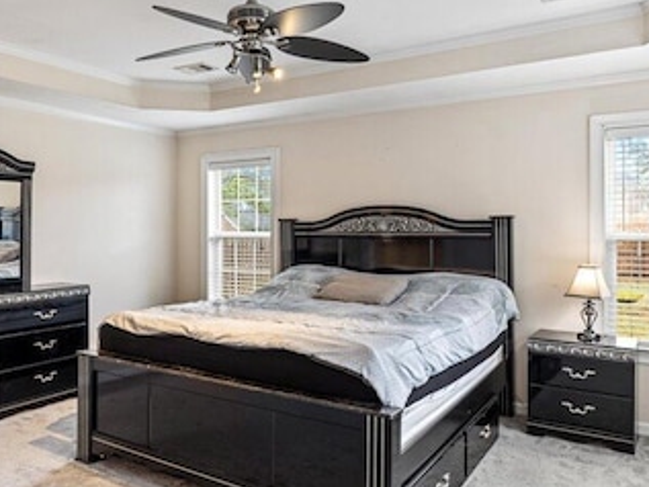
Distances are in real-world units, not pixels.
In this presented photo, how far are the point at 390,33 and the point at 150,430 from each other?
294 cm

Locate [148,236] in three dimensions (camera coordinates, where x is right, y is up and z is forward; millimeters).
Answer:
(-1847, 74, 6155)

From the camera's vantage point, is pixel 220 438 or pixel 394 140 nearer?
pixel 220 438

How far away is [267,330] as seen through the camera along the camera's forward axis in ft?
10.1

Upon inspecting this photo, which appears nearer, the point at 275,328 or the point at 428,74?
the point at 275,328

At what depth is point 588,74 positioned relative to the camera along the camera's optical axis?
4258 mm

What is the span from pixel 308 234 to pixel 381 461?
316 cm

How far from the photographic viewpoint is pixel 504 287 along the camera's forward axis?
174 inches

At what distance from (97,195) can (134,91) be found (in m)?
1.06

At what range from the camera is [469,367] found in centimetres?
351

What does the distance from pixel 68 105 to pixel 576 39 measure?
395 centimetres

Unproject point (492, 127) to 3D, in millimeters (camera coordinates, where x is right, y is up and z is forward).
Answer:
(1301, 904, 4749)

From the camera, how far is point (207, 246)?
6269 mm

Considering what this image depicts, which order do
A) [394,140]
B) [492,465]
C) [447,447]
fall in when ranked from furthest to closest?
[394,140] → [492,465] → [447,447]

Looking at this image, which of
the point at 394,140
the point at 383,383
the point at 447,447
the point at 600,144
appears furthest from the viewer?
the point at 394,140

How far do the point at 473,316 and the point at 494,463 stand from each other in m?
0.88

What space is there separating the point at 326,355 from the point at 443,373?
0.73 metres

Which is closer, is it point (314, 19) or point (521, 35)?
point (314, 19)

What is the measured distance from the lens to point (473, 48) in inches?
165

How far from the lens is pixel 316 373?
2.73m

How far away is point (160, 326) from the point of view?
3.28 m

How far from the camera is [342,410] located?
8.56 ft

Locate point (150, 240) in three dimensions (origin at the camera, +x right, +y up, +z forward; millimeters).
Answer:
(-1832, 31, 6179)
